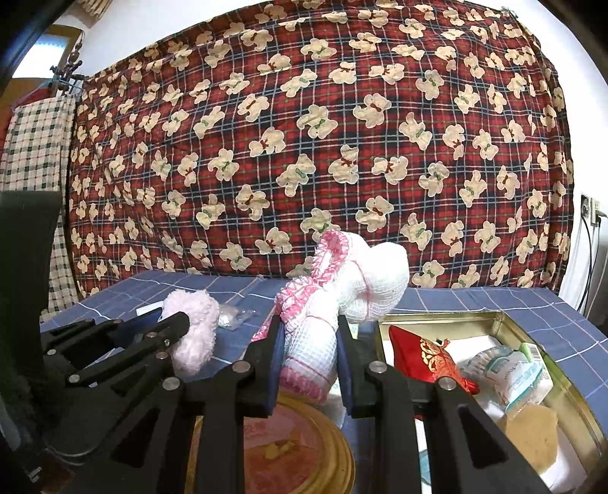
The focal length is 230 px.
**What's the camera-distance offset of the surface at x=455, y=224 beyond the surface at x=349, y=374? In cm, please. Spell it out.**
thirty-five centimetres

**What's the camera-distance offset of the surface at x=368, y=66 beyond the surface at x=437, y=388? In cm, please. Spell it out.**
twenty-eight centimetres

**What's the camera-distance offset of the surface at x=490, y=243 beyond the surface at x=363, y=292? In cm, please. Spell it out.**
thirty centimetres

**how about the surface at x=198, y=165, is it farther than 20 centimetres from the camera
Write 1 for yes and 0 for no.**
1

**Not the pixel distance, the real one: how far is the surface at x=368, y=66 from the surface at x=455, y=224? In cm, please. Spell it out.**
thirty-eight centimetres

